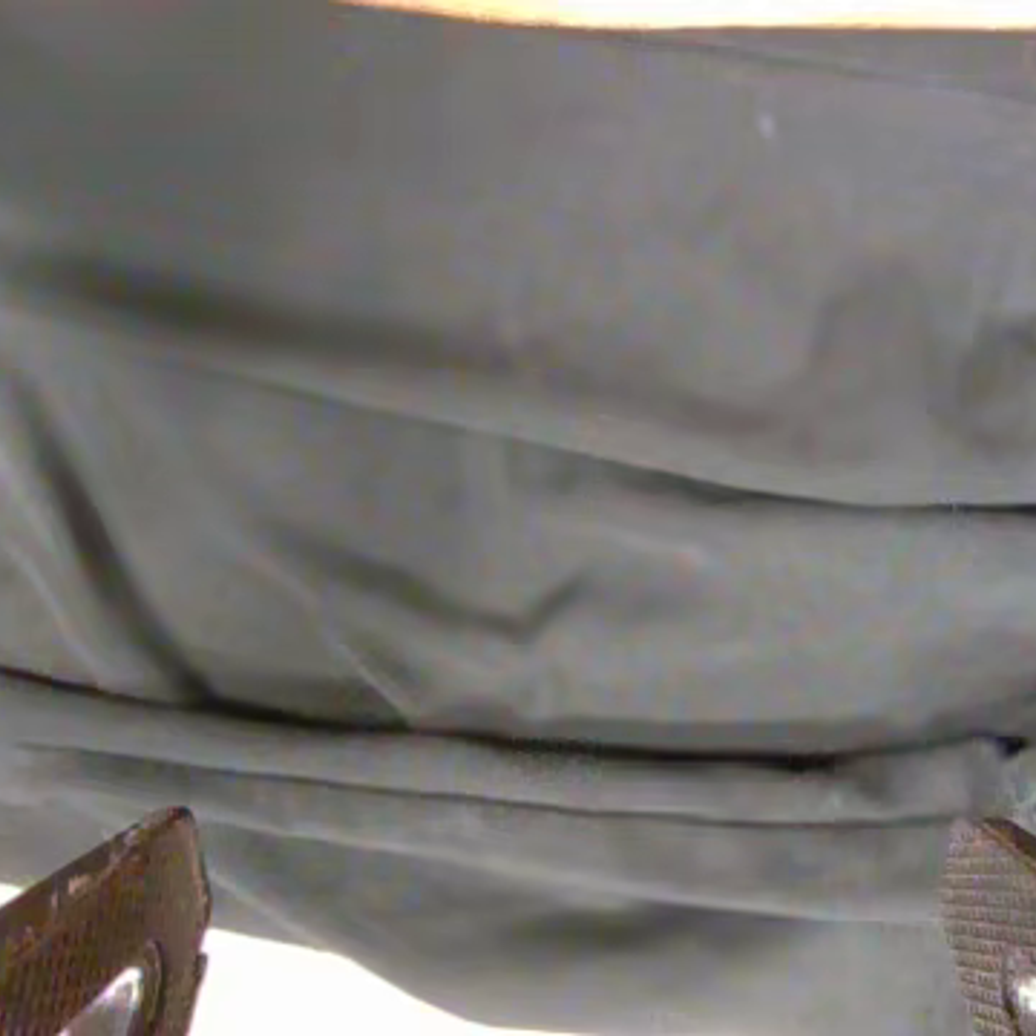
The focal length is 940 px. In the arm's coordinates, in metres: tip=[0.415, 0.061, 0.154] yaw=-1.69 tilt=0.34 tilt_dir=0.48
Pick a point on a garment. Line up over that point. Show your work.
Garment: pixel (510, 476)
Going straight down, the gripper lands at: (716, 554)
Error right in the image ≈ -0.058 m
Error up in the image ≈ 0.020 m
Image right, in the arm's axes = (cos(yaw), sin(yaw)) = (cos(-1.69), sin(-1.69)) = (-0.119, -0.993)
Image up, in the arm's axes = (-sin(yaw), cos(yaw)) = (0.993, -0.119)
Move = error right × image right + error up × image up = -0.058 × (-0.119, -0.993) + 0.020 × (0.993, -0.119) = (0.027, 0.055) m
Goal = tip + move = (0.415, 0.061) + (0.027, 0.055) = (0.442, 0.116) m
Length of the move = √(0.027² + 0.055²) = 0.061 m
Already lined up (within 0.02 m)? 0.061 ≥ 0.02, so no
